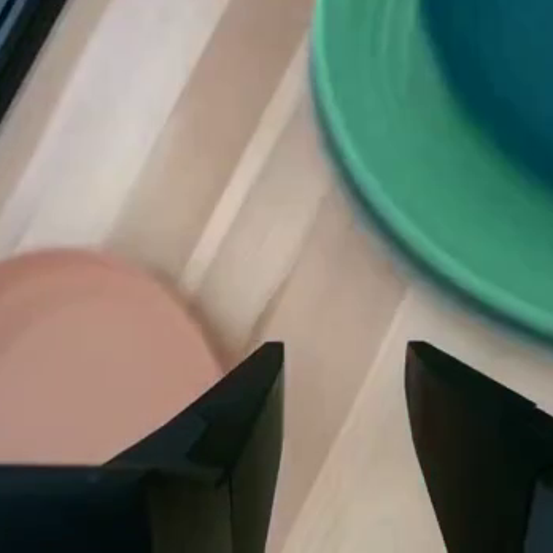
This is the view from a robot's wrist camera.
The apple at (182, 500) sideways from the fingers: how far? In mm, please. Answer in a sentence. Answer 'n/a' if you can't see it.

n/a

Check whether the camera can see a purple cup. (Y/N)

N

